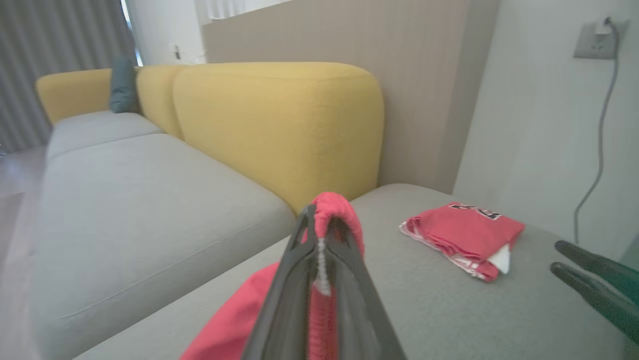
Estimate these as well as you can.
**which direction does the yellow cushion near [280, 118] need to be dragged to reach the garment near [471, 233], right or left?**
right

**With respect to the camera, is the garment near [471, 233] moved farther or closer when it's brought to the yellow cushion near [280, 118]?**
farther

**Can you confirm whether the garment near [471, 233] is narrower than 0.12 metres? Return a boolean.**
false

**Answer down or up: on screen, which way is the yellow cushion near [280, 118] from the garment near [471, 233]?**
up

